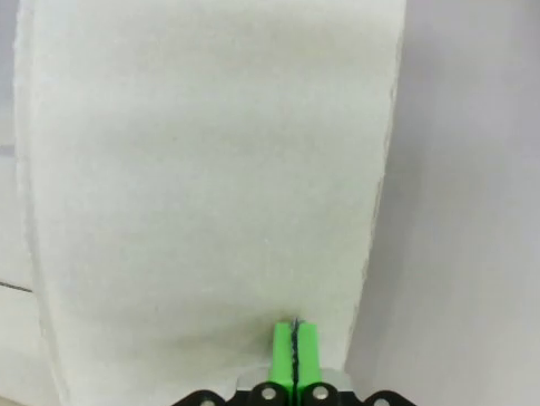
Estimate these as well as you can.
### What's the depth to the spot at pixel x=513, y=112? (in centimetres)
18.4 cm

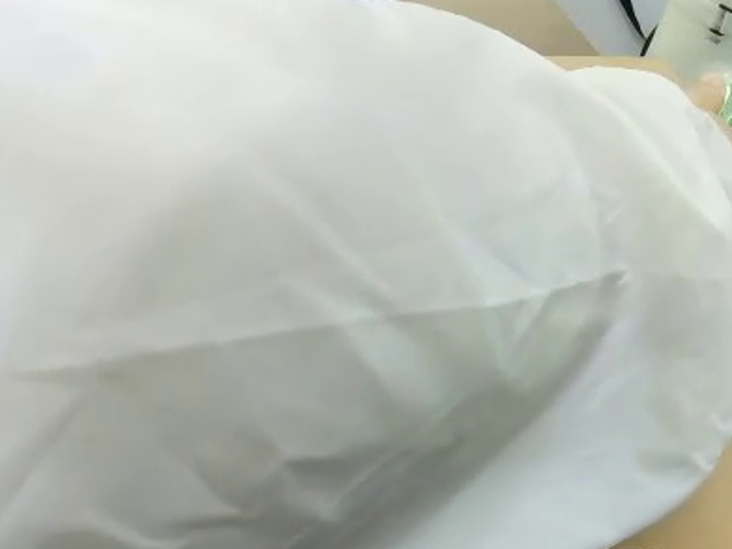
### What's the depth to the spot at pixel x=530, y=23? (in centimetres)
56.8 cm

